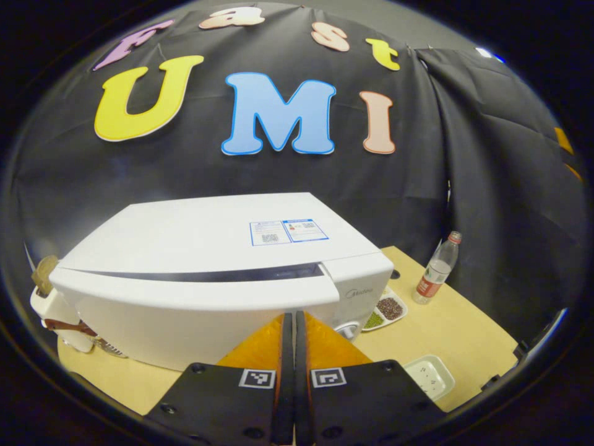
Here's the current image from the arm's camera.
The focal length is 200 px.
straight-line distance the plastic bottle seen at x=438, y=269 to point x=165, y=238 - 53.3 centimeters
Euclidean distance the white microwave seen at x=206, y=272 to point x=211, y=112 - 49.9 centimeters
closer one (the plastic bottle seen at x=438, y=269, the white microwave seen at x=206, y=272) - The white microwave
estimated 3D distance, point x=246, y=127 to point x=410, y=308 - 70.8 centimeters
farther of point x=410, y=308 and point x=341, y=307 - Point x=410, y=308
